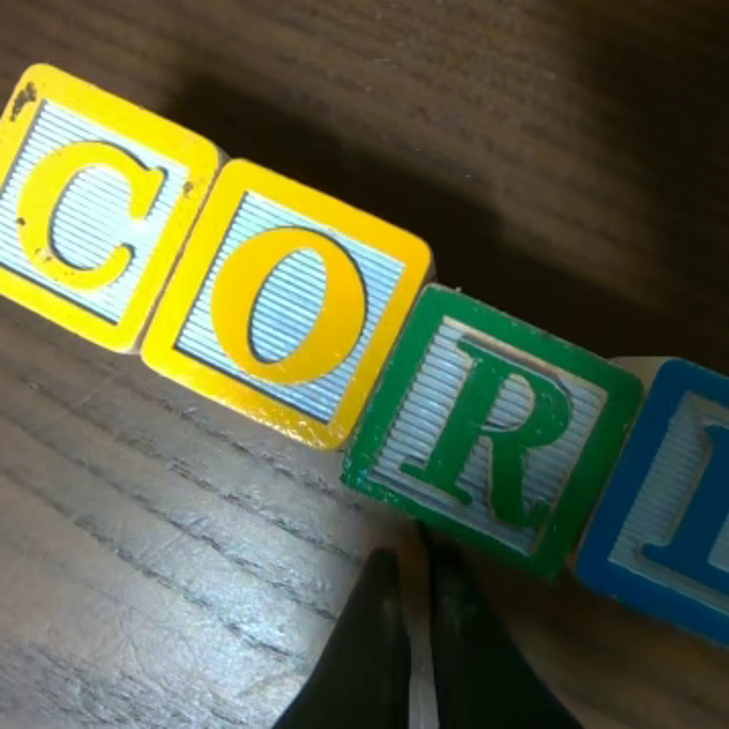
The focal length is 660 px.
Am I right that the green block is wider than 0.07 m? no
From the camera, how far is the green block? approx. 0.081 m
